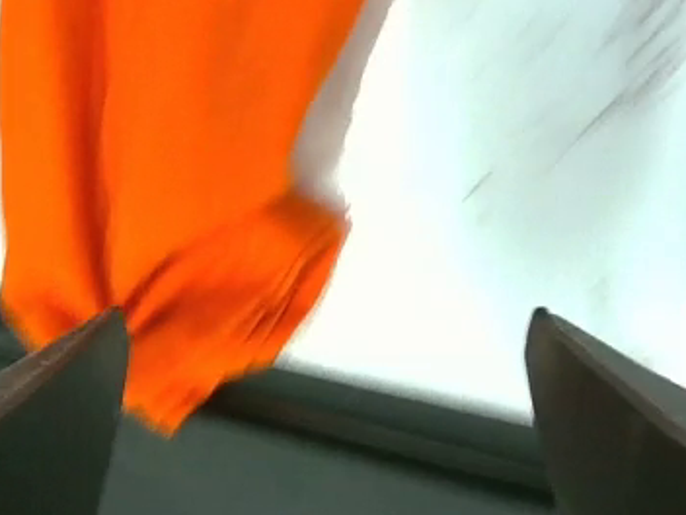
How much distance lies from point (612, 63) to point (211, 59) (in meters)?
0.126

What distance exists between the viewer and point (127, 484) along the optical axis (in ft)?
1.114

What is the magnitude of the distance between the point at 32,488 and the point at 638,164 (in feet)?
0.644

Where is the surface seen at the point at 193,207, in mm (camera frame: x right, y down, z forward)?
(-51, -17, 258)

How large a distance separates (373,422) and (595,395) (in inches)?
7.43

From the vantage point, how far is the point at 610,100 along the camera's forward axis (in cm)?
23.2

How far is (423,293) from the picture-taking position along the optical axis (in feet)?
0.889

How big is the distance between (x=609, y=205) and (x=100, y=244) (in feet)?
0.588

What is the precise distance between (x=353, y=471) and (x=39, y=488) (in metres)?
0.205

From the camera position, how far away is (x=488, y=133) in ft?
0.812

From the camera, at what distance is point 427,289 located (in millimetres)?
270

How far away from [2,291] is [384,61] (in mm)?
170

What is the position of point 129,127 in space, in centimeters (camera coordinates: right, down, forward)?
(-7.5, -4.5, 26.4)

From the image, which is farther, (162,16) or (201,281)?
(201,281)

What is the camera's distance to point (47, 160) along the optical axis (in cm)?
27.4

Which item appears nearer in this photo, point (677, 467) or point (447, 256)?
point (677, 467)

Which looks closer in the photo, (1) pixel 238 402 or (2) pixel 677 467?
(2) pixel 677 467

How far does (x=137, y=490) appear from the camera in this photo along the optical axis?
1.112 feet

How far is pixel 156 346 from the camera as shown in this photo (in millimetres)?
287

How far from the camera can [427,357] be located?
10.92 inches

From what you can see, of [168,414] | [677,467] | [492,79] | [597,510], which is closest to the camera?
[677,467]

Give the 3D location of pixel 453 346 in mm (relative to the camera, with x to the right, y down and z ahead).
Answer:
(39, 31, 273)

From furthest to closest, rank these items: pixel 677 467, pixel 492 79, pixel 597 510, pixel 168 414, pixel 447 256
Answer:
pixel 168 414 > pixel 447 256 > pixel 492 79 > pixel 597 510 > pixel 677 467
